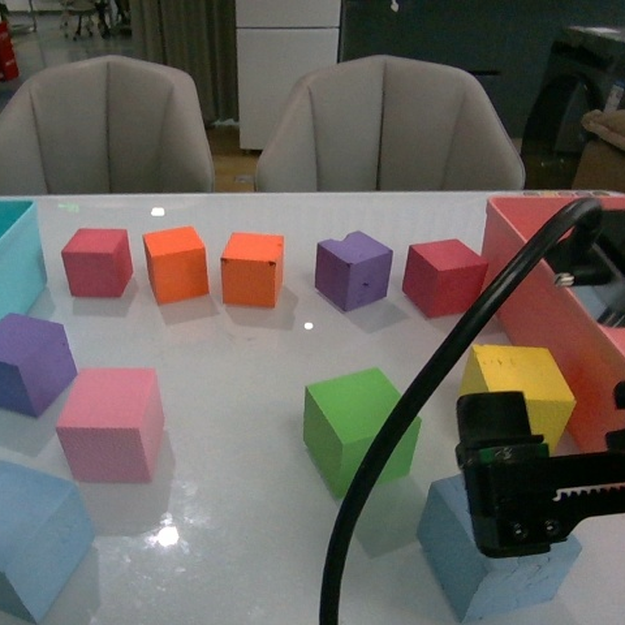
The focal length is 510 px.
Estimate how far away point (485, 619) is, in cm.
29.4
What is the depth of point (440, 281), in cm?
51.9
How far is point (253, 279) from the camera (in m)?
0.55
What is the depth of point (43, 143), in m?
1.01
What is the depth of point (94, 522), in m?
0.34
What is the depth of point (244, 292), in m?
0.56
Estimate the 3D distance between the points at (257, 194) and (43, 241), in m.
0.47
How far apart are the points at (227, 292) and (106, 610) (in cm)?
33.9
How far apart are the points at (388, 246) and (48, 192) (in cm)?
77.0
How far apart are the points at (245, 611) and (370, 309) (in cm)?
33.3
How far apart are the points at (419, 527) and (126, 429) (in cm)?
20.6
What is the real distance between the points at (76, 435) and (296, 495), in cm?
17.0
